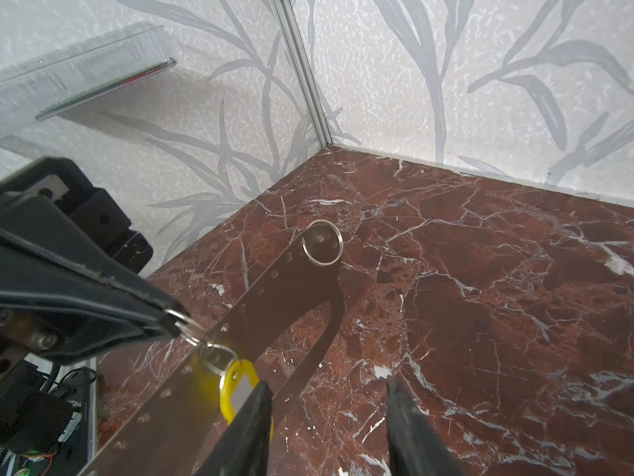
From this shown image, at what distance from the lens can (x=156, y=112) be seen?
614mm

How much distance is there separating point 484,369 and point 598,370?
94 millimetres

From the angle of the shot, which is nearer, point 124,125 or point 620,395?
point 620,395

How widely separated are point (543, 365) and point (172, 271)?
2.184 feet

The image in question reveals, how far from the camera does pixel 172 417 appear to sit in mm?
106

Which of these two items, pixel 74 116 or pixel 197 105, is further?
pixel 197 105

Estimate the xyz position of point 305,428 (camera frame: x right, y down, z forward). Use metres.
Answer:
(-0.012, 0.198, 0.297)

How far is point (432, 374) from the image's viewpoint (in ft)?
0.946

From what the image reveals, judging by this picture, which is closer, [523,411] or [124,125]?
[523,411]

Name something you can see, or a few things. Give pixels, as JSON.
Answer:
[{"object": "keys", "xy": [244, 386]}, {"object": "light keyring", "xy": [187, 327]}]

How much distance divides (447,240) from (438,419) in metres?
0.236

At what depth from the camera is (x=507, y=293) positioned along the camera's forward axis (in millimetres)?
319

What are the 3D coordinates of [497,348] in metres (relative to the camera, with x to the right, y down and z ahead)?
(0.197, 0.112, 0.283)

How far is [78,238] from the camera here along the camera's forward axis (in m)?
0.110

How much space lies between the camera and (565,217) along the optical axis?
0.362m

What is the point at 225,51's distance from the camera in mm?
647

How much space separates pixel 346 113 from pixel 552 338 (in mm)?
644

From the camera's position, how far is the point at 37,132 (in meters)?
0.524
